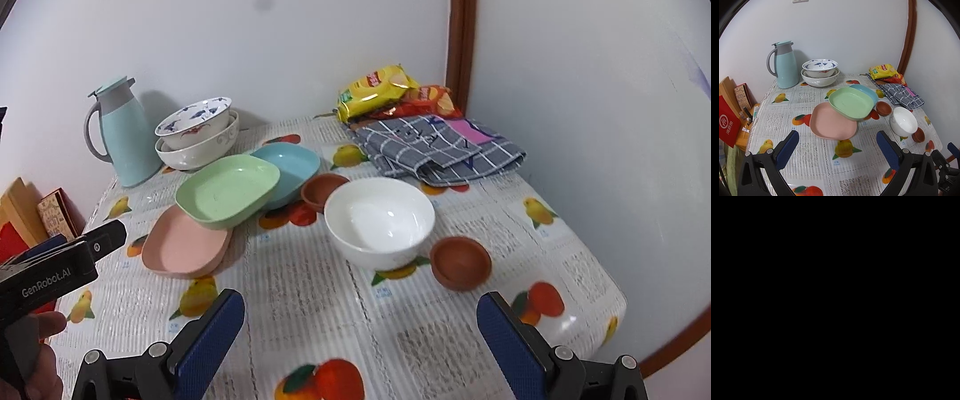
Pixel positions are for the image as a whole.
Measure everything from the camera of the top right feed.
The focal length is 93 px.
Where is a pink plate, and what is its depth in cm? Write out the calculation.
Location: (832, 123)
Edges: (812, 112), (850, 138)
Size in pixels = √((850 - 812)² + (138 - 112)²) = 46 px
Actual size ≈ 14.5 cm
Distance from the camera = focal length × actual size / size in pixels = 93 × 14.5 / 46 = 29.3 cm
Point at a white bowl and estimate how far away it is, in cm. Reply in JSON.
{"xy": [903, 120], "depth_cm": 30.4}
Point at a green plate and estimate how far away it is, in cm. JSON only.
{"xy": [851, 103], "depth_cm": 33.3}
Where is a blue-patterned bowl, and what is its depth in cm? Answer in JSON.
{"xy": [820, 66], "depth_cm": 50.1}
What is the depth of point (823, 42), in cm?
44.2
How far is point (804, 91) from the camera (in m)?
0.415
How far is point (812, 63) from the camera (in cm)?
47.6
